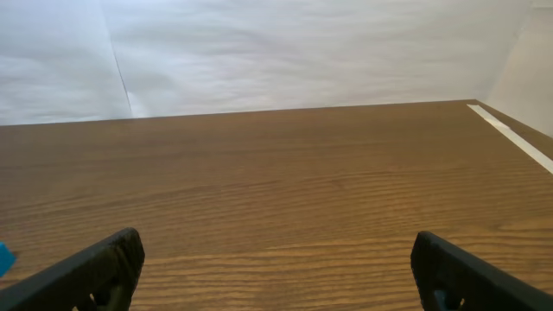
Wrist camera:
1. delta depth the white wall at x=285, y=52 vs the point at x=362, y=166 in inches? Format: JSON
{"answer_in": 5.0}
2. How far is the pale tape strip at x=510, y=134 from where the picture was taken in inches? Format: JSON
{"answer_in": 20.6}
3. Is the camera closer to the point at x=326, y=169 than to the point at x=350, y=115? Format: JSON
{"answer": true}
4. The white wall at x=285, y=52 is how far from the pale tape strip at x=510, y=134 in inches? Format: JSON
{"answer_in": 17.8}
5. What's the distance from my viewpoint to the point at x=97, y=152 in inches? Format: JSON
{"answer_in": 19.4}
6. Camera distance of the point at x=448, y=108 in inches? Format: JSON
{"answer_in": 24.6}
